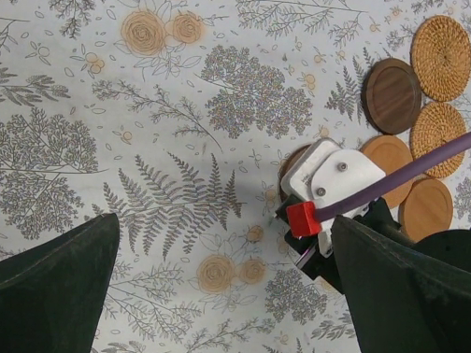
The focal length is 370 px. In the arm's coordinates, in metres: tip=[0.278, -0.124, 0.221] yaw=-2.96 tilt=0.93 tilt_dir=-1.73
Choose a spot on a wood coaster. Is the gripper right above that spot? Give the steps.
Wood coaster: pixel (392, 90)
Going straight down, the gripper lands at: (137, 195)
Error right in the picture ≈ 0.294 m
Error up in the picture ≈ 0.120 m
Picture right, in the arm's axes = (cos(yaw), sin(yaw)) = (cos(-2.96), sin(-2.96)) = (-0.984, -0.181)
Picture up, in the arm's axes = (-sin(yaw), cos(yaw)) = (0.181, -0.984)
Move = error right × picture right + error up × picture up = 0.294 × (-0.984, -0.181) + 0.120 × (0.181, -0.984) = (-0.268, -0.171) m
Target = tip + move = (0.278, -0.124) + (-0.268, -0.171) = (0.010, -0.295) m
Distance to move = √((-0.268)² + (-0.171)²) = 0.318 m
Lined up (within 0.02 m)? 0.318 ≥ 0.02, so no
